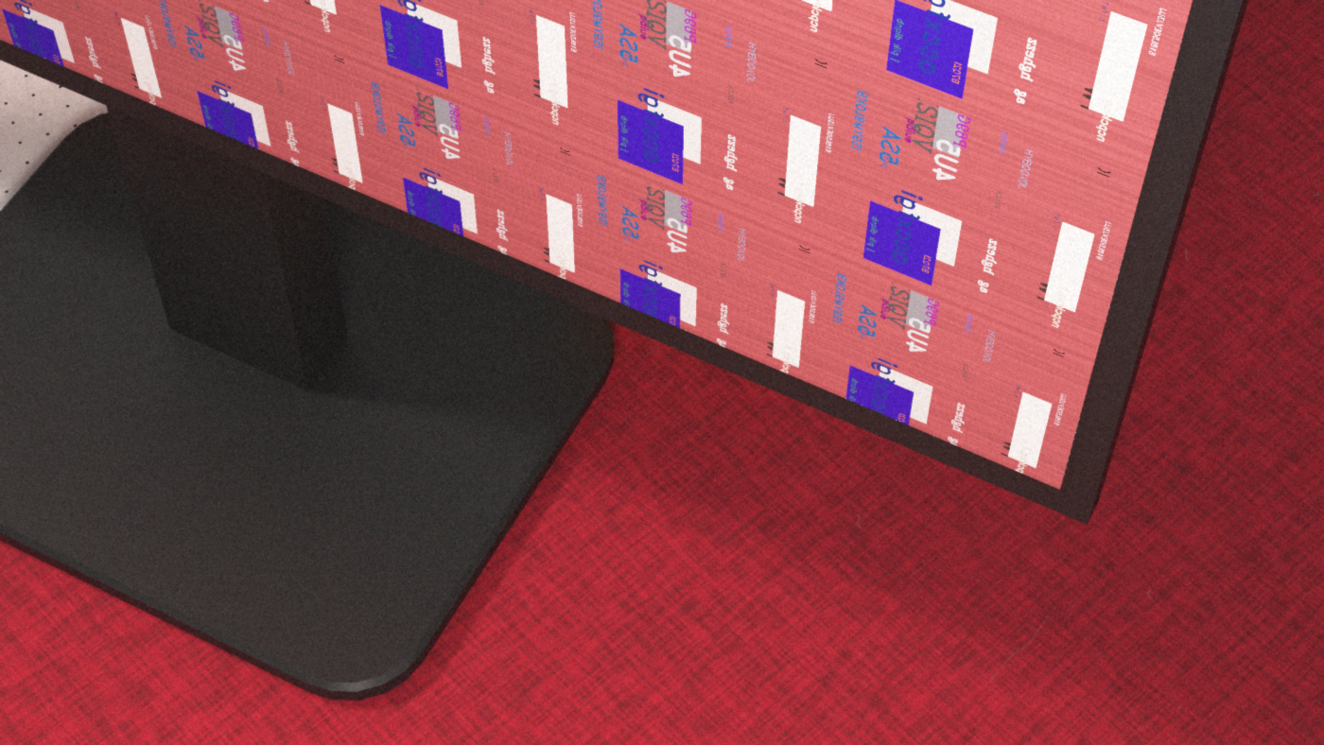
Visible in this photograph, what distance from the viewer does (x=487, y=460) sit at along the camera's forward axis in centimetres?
76.3

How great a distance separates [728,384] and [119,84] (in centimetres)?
23.3

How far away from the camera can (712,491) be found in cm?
76.9

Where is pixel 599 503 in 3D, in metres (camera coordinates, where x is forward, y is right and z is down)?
(0.766, -0.020, 0.043)

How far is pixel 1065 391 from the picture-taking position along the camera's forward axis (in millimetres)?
562

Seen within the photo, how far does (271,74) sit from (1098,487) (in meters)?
0.241

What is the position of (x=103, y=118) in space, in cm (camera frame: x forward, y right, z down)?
(84.6, -20.1, -9.1)

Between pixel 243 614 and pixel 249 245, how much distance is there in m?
0.114

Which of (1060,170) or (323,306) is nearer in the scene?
(1060,170)

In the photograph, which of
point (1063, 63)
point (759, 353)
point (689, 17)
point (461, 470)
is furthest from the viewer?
point (461, 470)

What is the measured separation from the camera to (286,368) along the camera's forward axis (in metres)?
0.773

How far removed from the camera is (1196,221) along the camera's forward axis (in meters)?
0.834

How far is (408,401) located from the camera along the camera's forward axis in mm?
776

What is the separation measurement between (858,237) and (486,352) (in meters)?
0.256

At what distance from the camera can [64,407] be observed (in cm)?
77.4

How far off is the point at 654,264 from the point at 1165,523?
241 millimetres

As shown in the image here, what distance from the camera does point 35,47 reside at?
2.209 feet

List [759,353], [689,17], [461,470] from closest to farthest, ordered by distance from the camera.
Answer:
[689,17], [759,353], [461,470]

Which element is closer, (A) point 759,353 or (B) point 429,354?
(A) point 759,353

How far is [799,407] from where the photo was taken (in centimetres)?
78.8

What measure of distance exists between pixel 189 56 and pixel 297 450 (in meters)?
0.170

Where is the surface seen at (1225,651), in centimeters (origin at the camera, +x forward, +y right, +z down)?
(73.6, 17.6, 8.7)
